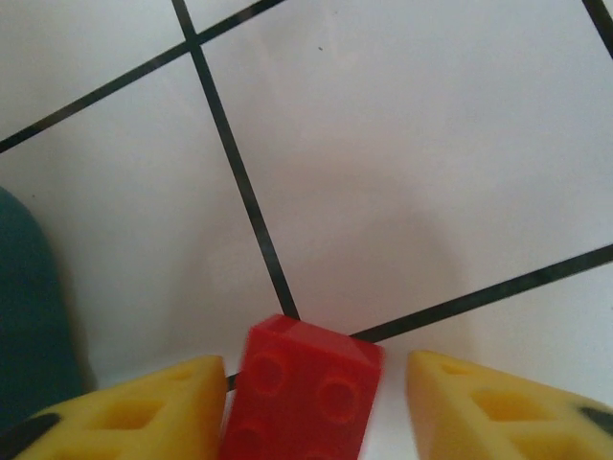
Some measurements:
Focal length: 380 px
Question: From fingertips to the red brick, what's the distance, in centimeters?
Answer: ~1.5 centimetres

